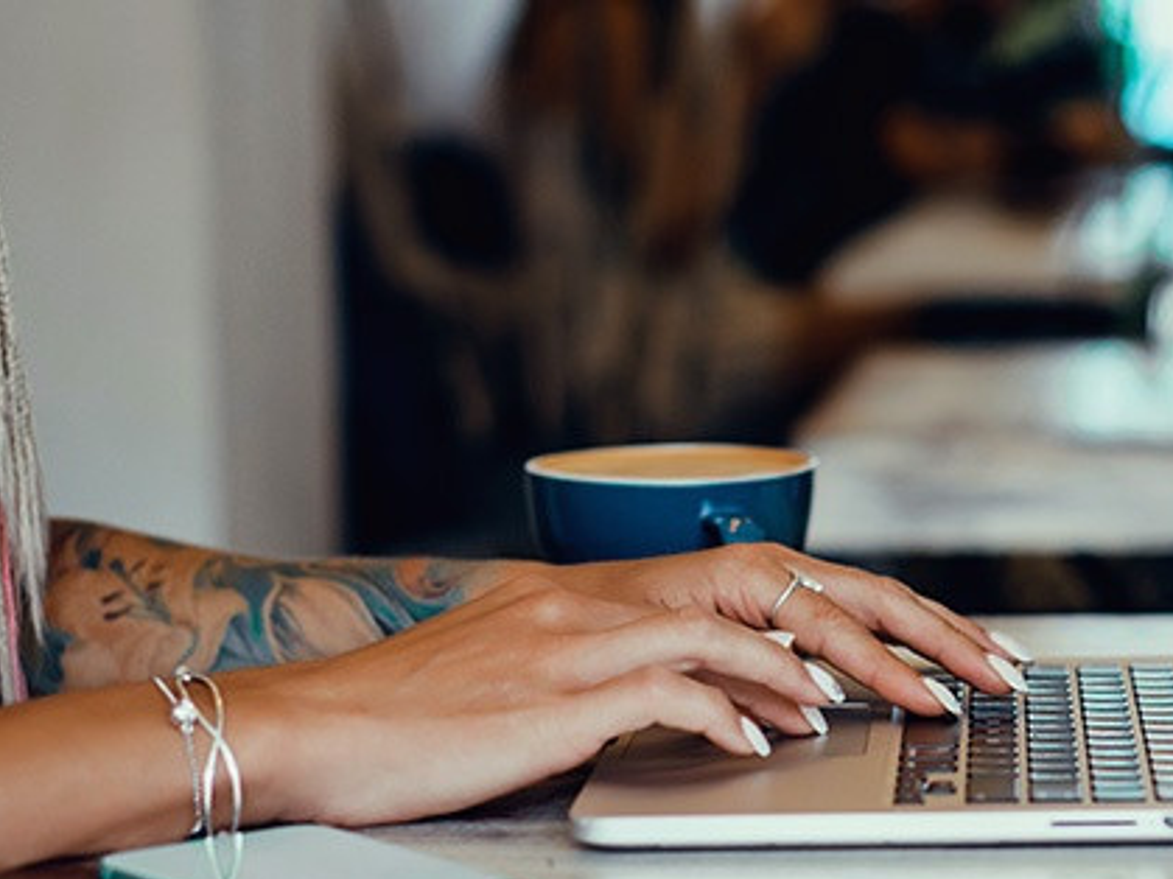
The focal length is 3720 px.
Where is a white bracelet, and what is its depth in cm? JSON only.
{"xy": [211, 765], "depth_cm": 107.4}
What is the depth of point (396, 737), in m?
1.097
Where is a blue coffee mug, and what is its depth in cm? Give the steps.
Pixel: (664, 499)
Endpoints: (530, 508), (810, 491)
Apparent size = sqrt((810 - 530)**2 + (508 - 491)**2) = 281 px
Actual size ~ 10.0 cm
Depth = focal length * actual size / apparent size = 3720 * 10.0 / 281 = 132.4 cm
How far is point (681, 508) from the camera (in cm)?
130.5
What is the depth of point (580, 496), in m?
1.322
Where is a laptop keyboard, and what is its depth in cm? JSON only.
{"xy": [1079, 740], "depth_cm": 114.9}
